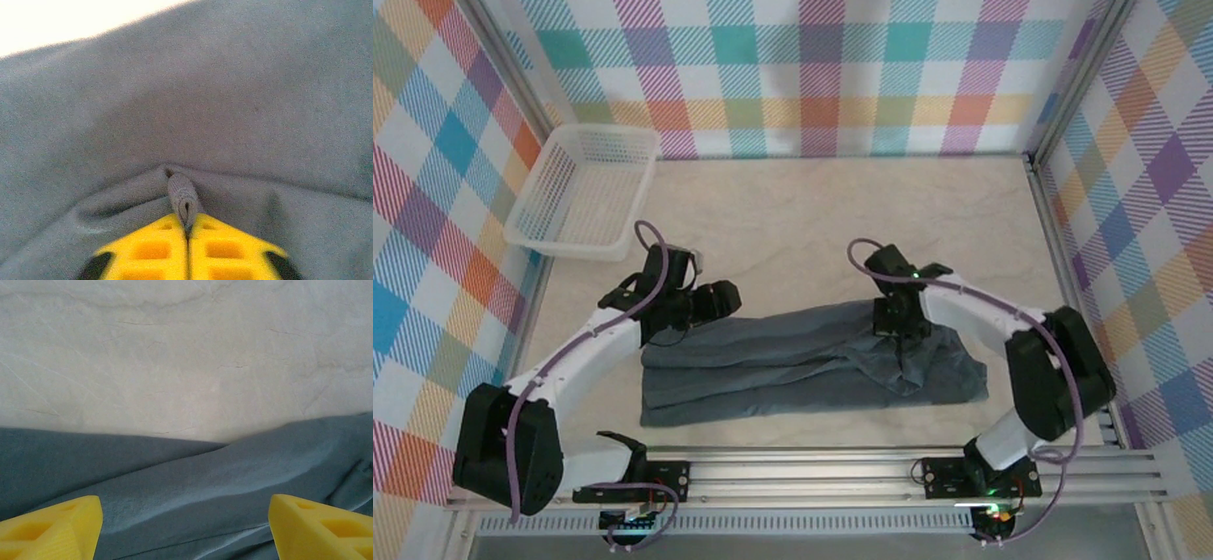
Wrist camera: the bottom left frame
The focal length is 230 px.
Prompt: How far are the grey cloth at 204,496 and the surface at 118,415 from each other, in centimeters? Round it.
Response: About 10 centimeters

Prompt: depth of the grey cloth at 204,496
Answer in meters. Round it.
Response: About 0.19 meters

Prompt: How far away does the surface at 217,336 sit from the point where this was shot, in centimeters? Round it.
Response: About 22 centimeters

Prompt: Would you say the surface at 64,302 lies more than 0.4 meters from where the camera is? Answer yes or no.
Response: No

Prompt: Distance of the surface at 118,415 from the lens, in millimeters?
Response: About 174 millimeters

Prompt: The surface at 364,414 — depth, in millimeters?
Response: About 321 millimeters

